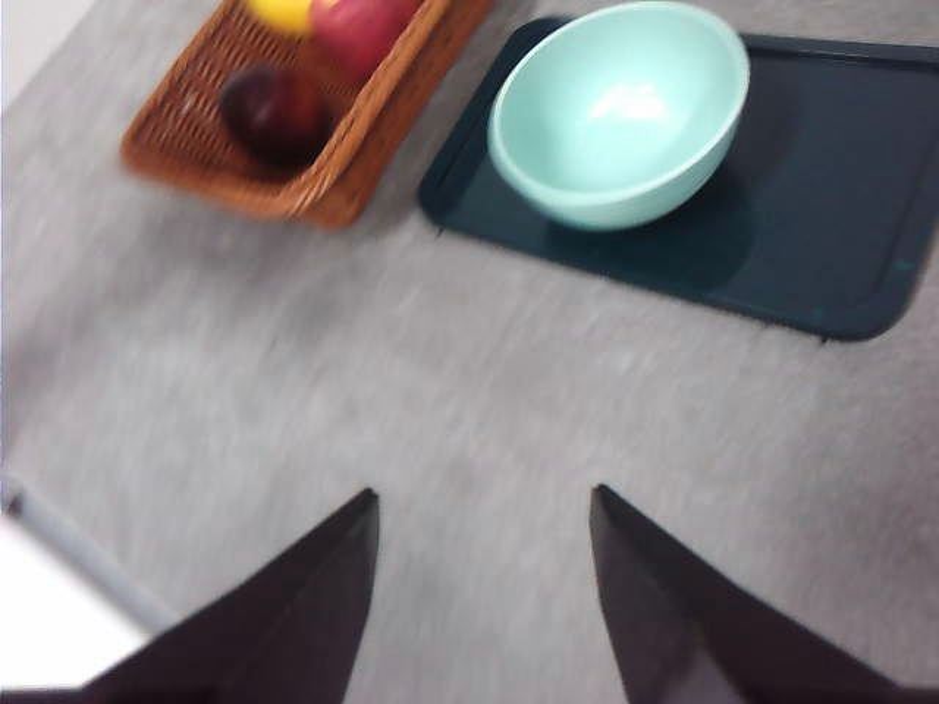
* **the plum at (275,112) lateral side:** left
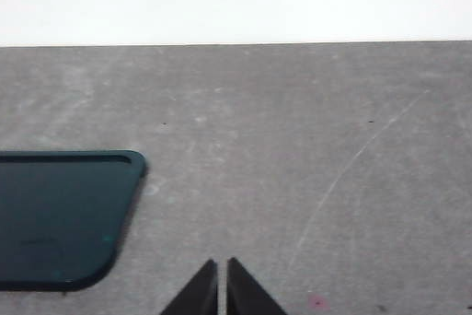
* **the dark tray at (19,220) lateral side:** left
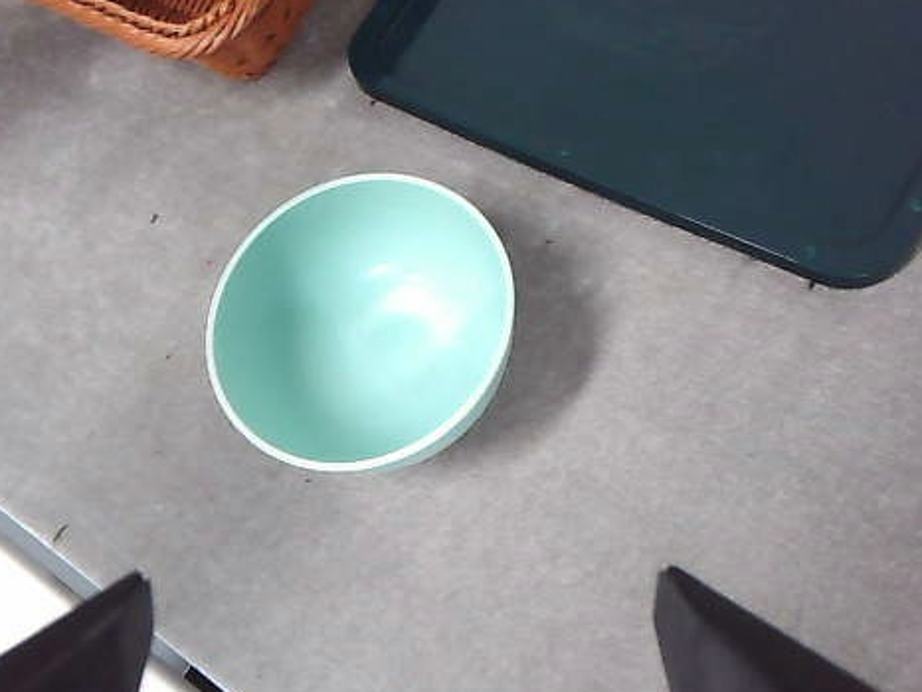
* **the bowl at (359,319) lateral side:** left
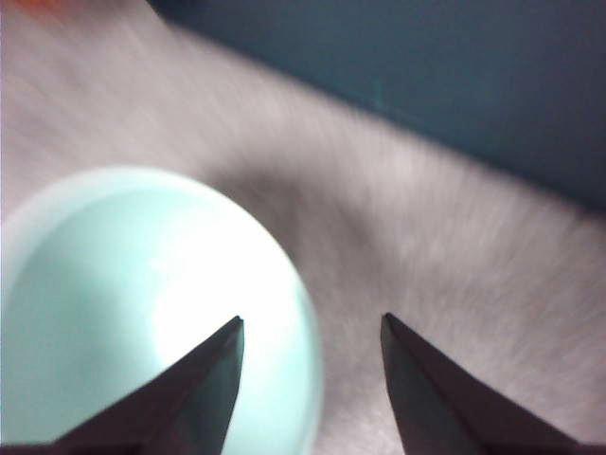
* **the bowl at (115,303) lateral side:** left
